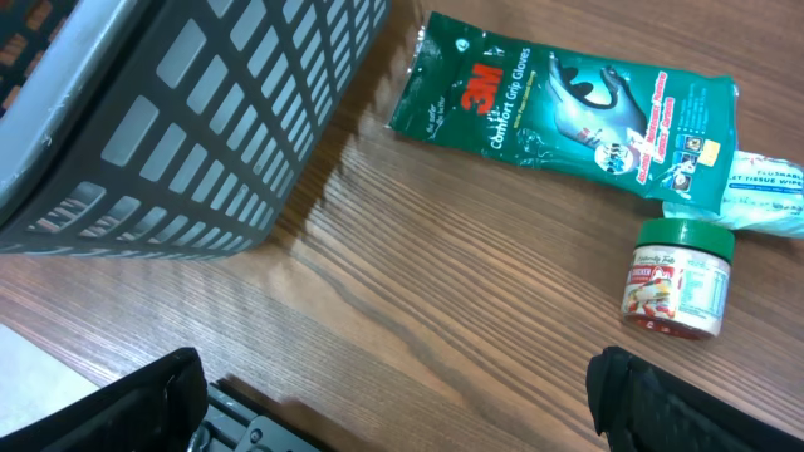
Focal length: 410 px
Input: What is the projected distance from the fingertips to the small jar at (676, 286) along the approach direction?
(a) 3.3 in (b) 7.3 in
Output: b
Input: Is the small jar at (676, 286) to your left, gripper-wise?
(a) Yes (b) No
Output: b
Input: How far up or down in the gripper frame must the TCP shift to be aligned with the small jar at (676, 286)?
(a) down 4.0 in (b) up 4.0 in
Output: a
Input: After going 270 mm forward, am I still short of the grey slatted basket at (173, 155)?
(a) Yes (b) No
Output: b
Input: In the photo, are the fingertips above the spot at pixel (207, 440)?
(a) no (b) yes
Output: b
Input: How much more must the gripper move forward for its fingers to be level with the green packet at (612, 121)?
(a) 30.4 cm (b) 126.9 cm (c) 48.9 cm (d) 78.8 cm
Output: a
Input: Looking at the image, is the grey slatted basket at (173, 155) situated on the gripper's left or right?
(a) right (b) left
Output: b
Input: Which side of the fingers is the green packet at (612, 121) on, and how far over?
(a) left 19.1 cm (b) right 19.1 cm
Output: b
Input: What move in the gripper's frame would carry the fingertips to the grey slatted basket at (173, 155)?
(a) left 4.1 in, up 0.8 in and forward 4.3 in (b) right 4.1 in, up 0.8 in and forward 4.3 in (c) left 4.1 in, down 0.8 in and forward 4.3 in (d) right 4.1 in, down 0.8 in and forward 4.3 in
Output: a
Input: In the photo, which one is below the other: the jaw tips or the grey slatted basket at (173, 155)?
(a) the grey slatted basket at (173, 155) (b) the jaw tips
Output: b
